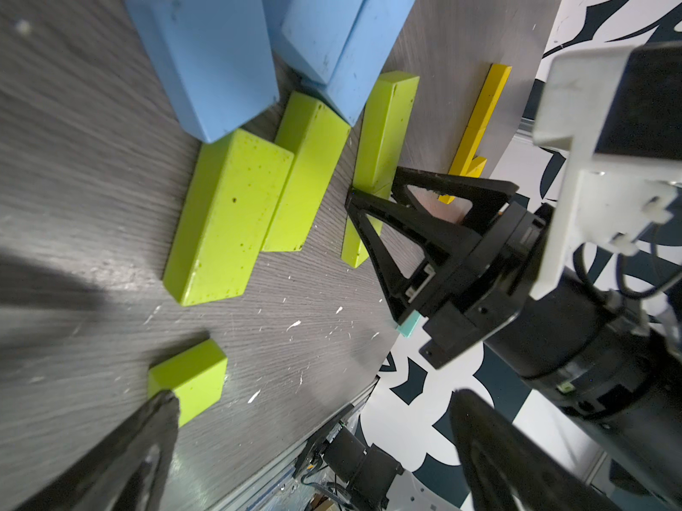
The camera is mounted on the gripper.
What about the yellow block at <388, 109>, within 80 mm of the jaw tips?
Nope
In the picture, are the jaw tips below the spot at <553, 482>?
Nope
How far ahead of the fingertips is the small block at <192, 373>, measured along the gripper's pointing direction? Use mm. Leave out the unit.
25
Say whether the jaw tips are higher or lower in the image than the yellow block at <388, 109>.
Lower
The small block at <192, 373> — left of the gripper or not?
Yep
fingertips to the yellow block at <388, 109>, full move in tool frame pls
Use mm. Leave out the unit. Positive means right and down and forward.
[41, -80, 101]
